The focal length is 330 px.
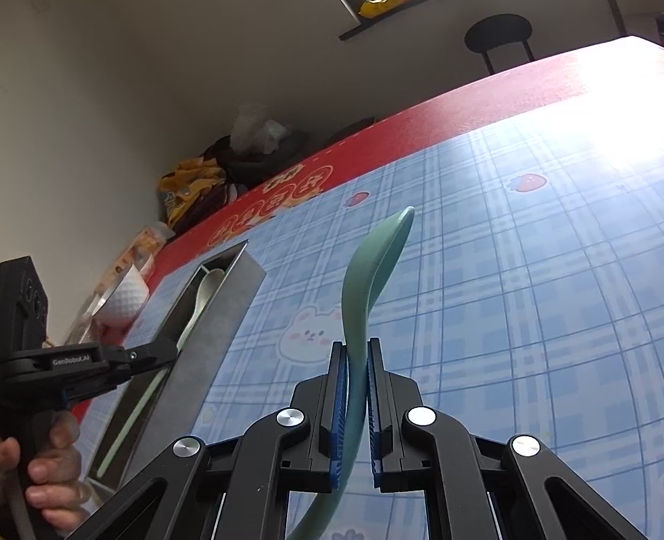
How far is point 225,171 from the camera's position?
1.123 m

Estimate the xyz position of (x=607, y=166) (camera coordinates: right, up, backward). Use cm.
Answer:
(18.8, 7.3, -16.1)

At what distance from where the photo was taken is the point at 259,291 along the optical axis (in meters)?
0.325

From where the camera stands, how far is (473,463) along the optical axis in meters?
0.058

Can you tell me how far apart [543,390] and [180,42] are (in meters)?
1.633

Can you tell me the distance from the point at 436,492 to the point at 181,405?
225 millimetres

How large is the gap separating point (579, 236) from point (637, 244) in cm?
3.6

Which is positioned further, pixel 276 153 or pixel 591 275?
pixel 276 153

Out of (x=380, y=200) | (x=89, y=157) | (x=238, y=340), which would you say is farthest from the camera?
(x=89, y=157)

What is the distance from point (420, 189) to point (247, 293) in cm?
18.8

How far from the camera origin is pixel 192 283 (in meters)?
0.355

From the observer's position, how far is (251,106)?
109.2 cm

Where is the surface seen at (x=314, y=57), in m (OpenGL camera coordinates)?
(-0.078, 0.804, -1.072)

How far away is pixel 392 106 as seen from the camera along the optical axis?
1.133m

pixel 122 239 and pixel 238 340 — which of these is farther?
pixel 122 239

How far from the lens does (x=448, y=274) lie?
191mm

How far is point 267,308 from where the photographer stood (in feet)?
0.956

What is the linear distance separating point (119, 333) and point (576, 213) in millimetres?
761

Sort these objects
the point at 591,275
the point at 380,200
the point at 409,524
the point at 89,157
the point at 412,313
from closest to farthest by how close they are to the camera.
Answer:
the point at 409,524
the point at 591,275
the point at 412,313
the point at 380,200
the point at 89,157

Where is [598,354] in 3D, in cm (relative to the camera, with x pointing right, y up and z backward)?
(11.0, -3.5, -10.2)

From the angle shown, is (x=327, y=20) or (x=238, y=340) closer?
(x=238, y=340)

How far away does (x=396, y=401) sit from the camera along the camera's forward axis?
8.5 cm

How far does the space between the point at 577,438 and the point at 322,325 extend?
0.566 feet
